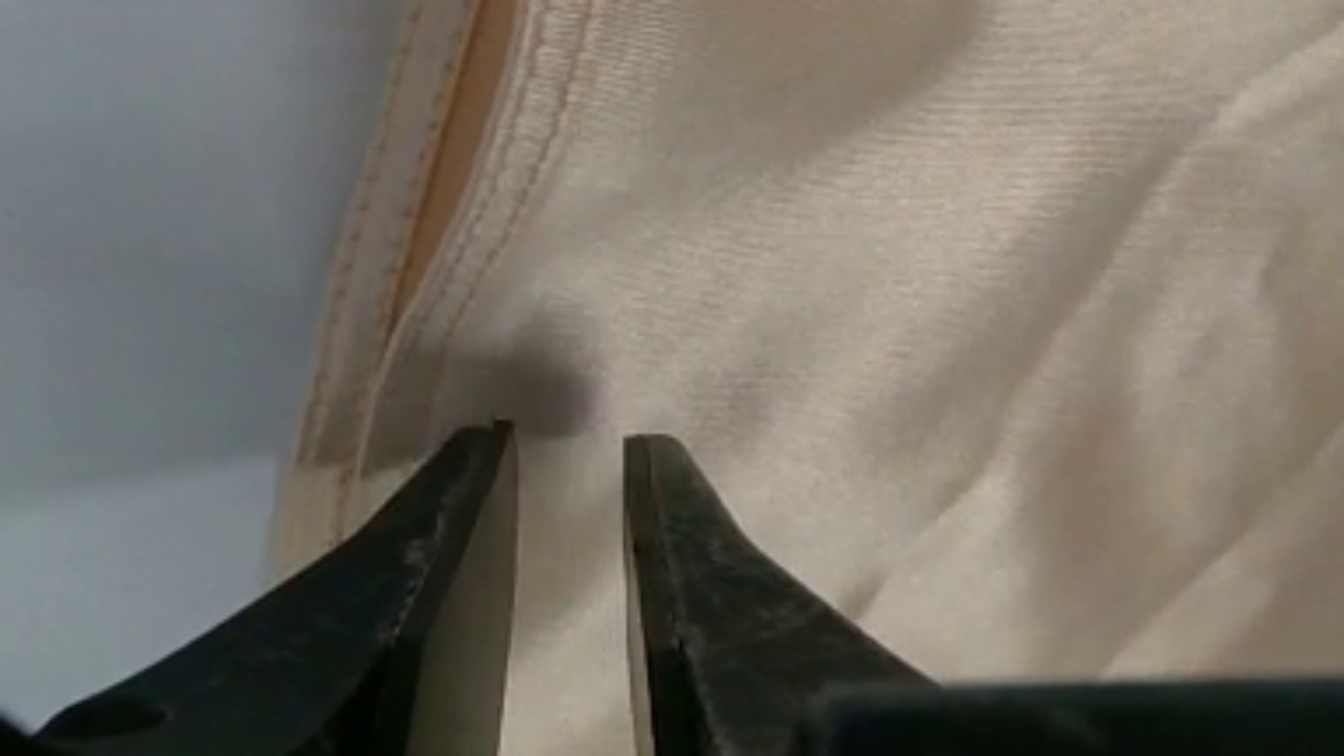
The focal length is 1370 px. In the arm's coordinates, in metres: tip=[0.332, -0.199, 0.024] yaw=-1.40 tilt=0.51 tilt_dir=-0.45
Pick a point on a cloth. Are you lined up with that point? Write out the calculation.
Cloth: at (1069, 218)
Where the gripper would land: (547, 422)
Error right in the image ≈ 0.068 m
Error up in the image ≈ 0.015 m
Image right, in the arm's axes = (cos(yaw), sin(yaw)) = (cos(-1.40), sin(-1.40)) = (0.170, -0.985)
Image up, in the arm's axes = (-sin(yaw), cos(yaw)) = (0.985, 0.170)
Move = error right × image right + error up × image up = 0.068 × (0.170, -0.985) + 0.015 × (0.985, 0.170) = (0.026, -0.064) m
Target = tip + move = (0.332, -0.199) + (0.026, -0.064) = (0.358, -0.263) m
Length of the move = √(0.026² + (-0.064)²) = 0.069 m
Lined up (within 0.02 m)? 0.069 ≥ 0.02, so no
